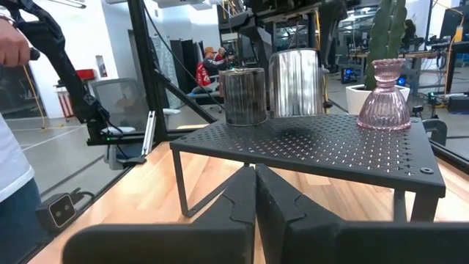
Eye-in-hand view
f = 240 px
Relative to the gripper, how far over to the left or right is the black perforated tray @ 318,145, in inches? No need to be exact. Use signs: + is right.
4
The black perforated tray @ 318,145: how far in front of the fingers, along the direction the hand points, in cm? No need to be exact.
18
